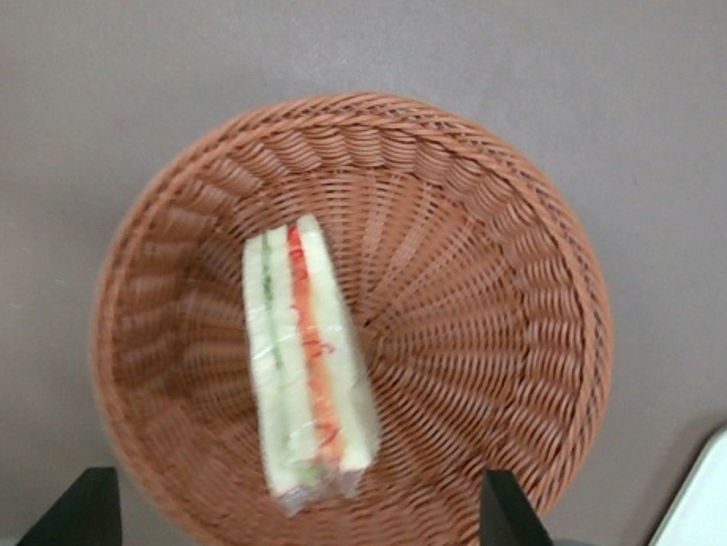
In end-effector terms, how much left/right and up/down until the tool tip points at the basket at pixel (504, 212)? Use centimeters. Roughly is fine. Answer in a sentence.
The gripper is lined up with the basket once it moves 10 cm right and 6 cm up.

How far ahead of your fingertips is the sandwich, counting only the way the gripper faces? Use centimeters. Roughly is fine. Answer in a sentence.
The along-axis distance from the fingertips to the sandwich works out to 14 cm.

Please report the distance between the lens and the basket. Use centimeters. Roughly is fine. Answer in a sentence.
Relative to the camera, the basket sits at a depth of 35 cm.

